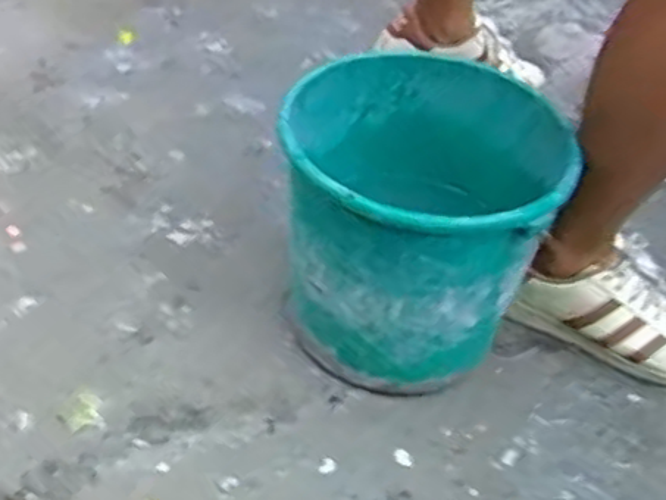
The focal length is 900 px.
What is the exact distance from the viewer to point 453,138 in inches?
37.44

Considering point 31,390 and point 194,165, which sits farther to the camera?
point 194,165

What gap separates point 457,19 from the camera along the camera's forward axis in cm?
137.4

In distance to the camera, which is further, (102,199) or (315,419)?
(102,199)

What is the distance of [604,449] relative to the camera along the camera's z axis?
2.937 ft

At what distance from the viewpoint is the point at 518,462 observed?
88.9cm

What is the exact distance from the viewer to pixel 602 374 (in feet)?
3.171

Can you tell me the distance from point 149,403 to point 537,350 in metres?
0.423

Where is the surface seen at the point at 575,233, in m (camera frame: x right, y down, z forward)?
(0.251, -0.018, 0.944)

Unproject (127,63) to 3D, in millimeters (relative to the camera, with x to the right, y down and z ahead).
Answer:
(-310, -280, 1341)

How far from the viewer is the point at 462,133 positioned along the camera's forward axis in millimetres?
941

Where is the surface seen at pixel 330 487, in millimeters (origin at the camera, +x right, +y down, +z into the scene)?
(-3, 224, 847)

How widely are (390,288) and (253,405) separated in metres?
0.204

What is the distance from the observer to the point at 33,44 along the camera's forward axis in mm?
1392

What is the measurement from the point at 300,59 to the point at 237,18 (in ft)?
0.539

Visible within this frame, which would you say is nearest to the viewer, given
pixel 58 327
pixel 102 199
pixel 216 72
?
pixel 58 327

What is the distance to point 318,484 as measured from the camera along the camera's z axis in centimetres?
85.0

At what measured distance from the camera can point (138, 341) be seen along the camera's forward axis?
966 mm

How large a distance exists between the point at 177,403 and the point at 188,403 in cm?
1.2

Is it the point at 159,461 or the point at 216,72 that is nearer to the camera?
the point at 159,461

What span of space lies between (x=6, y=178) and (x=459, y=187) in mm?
577

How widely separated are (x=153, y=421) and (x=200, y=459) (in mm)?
65

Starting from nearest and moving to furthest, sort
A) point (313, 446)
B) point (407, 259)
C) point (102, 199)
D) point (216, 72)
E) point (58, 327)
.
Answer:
point (407, 259) → point (313, 446) → point (58, 327) → point (102, 199) → point (216, 72)
